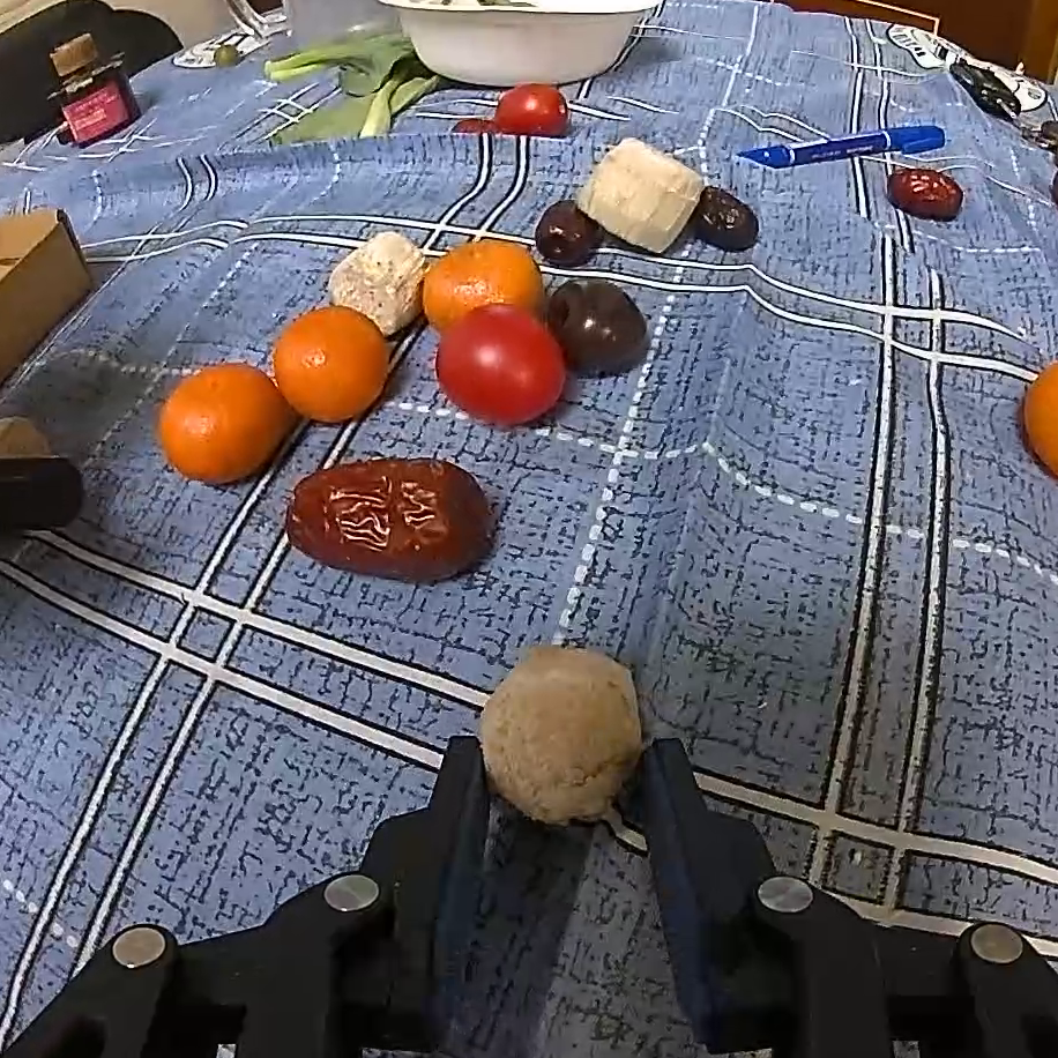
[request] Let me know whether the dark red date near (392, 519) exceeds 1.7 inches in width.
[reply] No
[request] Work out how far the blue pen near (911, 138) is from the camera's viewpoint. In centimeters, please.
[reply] 26.2
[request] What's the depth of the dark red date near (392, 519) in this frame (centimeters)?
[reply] 13.8
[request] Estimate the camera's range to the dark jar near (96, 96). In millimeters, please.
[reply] 353
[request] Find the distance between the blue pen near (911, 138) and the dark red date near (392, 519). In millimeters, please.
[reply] 309
